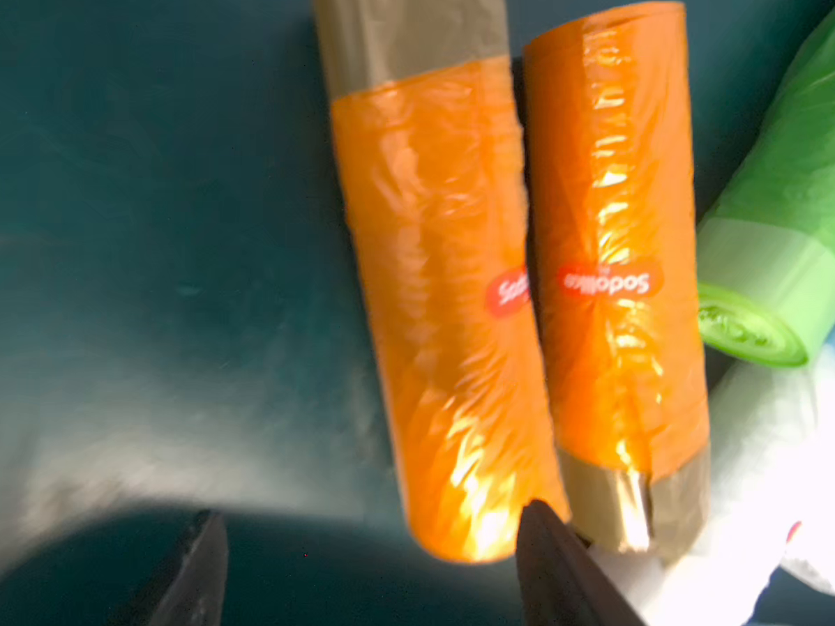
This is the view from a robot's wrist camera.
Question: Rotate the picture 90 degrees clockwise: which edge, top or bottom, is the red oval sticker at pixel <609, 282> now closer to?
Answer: bottom

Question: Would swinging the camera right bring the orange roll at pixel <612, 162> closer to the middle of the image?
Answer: yes

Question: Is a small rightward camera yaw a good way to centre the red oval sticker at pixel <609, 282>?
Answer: yes

